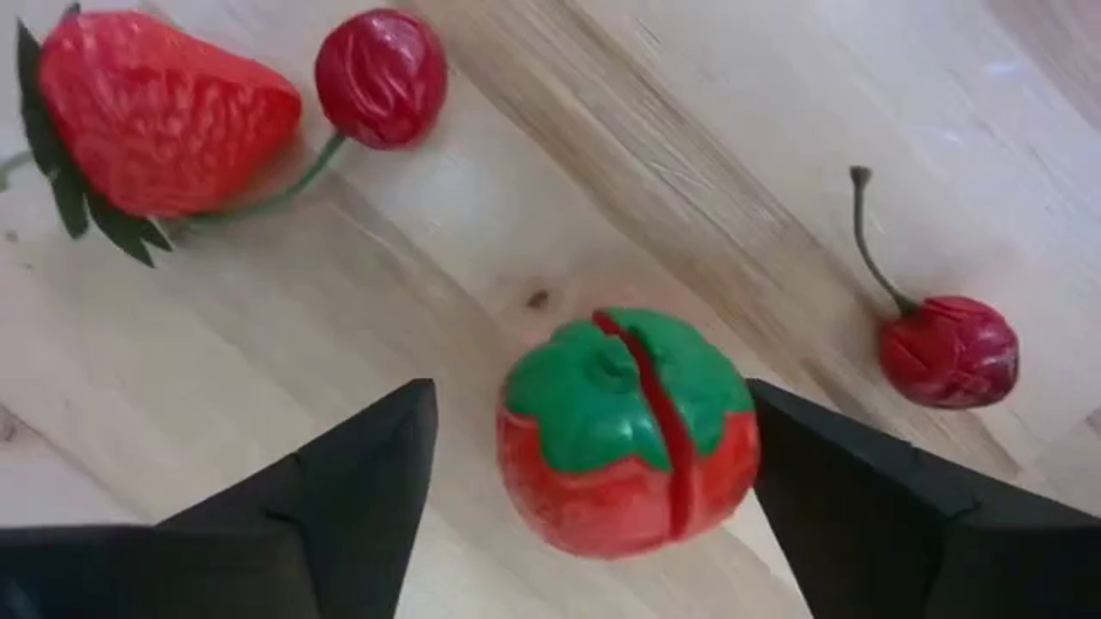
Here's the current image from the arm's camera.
Q1. From the camera's view, is the claim 'the red toy tomato @ (628, 447) is not right of the red cherry @ (381, 69)' mistaken?
A1. Yes

Q2. Which side of the red cherry @ (381, 69), left or right from the camera's view, is nearer to the red toy tomato @ (628, 447) for a hand to reach in?
A2. Right

Q3. Which of the red toy tomato @ (628, 447) or the red cherry @ (381, 69) would a wiper moving upward from the image's bottom border reach sooner?
A3. The red toy tomato

